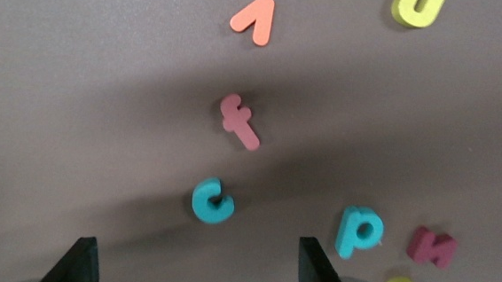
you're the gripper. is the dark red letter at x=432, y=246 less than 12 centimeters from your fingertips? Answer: no
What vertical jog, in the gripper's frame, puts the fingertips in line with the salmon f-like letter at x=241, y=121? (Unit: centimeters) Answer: 5.6 up
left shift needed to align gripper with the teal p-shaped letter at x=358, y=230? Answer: no
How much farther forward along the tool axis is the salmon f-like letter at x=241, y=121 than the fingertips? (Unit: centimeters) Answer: 2.9
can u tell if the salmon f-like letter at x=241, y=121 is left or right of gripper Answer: right
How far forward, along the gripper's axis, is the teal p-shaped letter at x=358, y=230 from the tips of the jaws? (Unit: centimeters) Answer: 4.8
